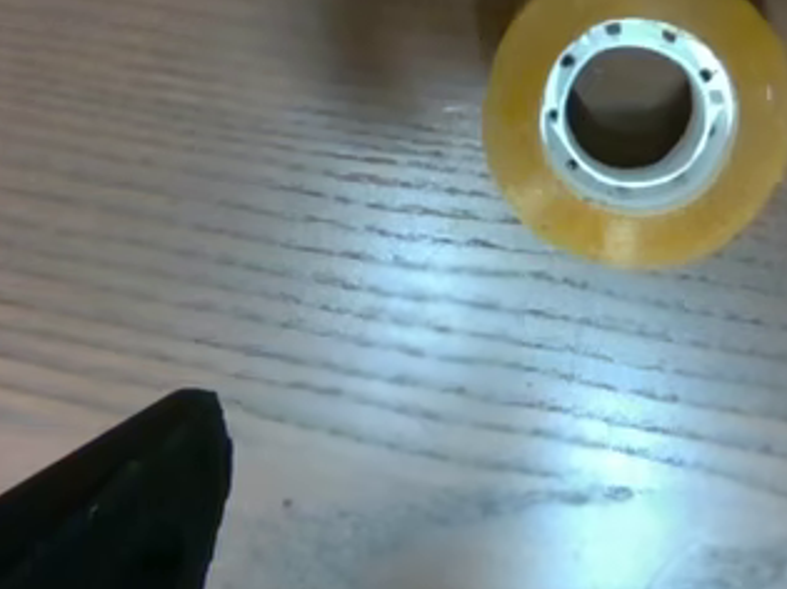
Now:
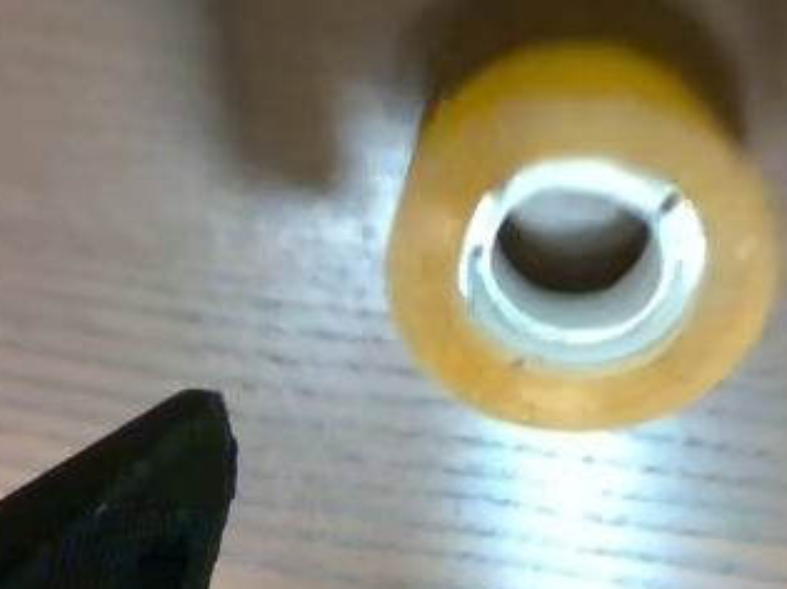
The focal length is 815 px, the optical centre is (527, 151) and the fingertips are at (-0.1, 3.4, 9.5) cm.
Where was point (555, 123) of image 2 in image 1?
out of view
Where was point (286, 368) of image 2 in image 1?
[389, 229]
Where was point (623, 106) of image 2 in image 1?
out of view
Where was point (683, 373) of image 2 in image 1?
[721, 213]
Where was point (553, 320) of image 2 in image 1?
[613, 176]
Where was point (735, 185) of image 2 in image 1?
[759, 38]
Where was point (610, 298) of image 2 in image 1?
[661, 163]
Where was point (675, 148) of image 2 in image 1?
[709, 5]
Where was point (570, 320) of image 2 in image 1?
[628, 177]
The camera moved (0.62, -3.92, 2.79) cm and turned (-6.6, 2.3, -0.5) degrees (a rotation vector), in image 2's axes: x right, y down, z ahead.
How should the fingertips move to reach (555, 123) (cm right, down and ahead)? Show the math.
Match in image 1: out of view, so can't triangulate
Depth by eye ~ 10.9 cm
Right of the camera = (x - centre x) * depth / focal length = (555 - 527) * 10.9 / 815 = 0.4 cm
Down from the camera = (y - centre y) * depth / focal length = (123 - 151) * 10.9 / 815 = -0.4 cm
From the fingertips = (right, down, depth) - fingertips = (0.4, -0.4, 10.9) - (-0.1, 3.4, 9.5) = (0.5, -3.8, 1.4) cm
Between the fingers? no
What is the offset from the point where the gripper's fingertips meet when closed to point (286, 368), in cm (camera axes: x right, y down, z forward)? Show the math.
Match in image 1: (389, 229)
Lens distortion: small
Without the rotation = (389, 229) rotated by (6.6, -2.3, 0.5) degrees = (355, 134)
Shift in y = 134 - 368 = -234 px
Pixels from centre = 134 - 151 = -17 px
Depth = (focal length * move down - pixels from centre * move ahead) / shift = (815 * (-3.92) - (-17) * 2.79) / (-234) = (-3194.8 - (-47.43)) / (-234) = -3147.37 / (-234) = 13.5 cm
Right of the camera = (x - centre x) * depth / focal length = (286 - 527) * 13.5 / 815 = -4.0 cm
Down from the camera = (y - centre y) * depth / focal length = (368 - 151) * 13.5 / 815 = 3.6 cm
From the fingertips = (right, down, depth) - fingertips = (-4.0, 3.6, 13.5) - (-0.1, 3.4, 9.5) = (-3.9, 0.2, 4.0) cm
Between the fingers? no
